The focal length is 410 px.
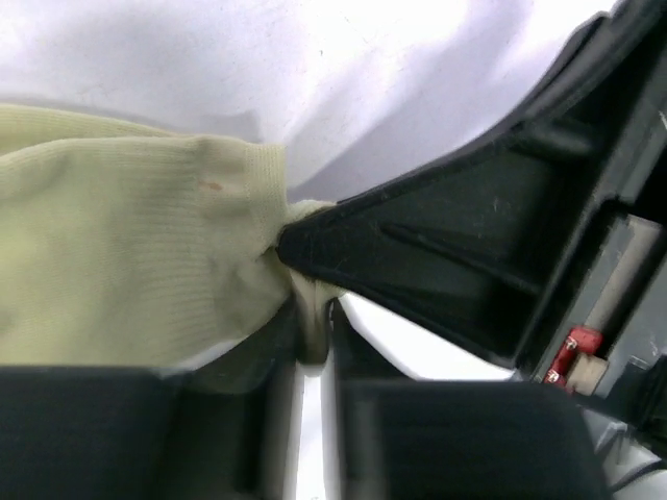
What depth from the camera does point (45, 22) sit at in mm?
102

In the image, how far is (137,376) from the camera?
3.3 centimetres

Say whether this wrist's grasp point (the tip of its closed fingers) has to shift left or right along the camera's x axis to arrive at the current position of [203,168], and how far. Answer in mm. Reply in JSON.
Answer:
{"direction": "left", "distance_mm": 34}

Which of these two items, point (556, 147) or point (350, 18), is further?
point (350, 18)

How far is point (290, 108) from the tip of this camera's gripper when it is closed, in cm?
7.1

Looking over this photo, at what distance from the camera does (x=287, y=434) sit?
0.086m

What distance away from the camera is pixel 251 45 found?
0.444 ft

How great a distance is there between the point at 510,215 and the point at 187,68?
106 mm

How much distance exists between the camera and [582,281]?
0.099m

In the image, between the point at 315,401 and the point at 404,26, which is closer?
the point at 315,401

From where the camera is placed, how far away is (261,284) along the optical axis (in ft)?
0.468

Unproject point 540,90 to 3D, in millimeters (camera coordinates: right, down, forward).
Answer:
(65, -50, 125)

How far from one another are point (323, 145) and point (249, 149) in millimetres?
44

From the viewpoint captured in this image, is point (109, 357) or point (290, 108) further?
point (290, 108)

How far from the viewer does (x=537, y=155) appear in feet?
0.352

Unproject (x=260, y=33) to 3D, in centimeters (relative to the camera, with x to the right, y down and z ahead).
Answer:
(-2.4, -7.3, 13.6)

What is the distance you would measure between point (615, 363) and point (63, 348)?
0.148 metres

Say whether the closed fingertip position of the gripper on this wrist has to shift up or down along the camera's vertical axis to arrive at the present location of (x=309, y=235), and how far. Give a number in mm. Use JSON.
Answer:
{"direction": "up", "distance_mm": 23}

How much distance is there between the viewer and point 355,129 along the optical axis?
0.171 m

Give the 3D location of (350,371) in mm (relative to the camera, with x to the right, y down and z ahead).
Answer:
(4, 23, 78)

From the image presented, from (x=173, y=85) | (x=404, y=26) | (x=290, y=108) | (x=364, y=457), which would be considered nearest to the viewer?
(x=364, y=457)

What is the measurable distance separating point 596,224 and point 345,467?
0.317ft

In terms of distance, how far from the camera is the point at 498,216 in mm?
115

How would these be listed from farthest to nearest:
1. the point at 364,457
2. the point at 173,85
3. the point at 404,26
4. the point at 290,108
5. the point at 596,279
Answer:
1. the point at 404,26
2. the point at 290,108
3. the point at 173,85
4. the point at 596,279
5. the point at 364,457

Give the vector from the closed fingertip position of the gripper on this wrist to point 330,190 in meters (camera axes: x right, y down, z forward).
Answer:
(0.005, -0.044, 0.022)

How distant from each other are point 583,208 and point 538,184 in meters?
0.014
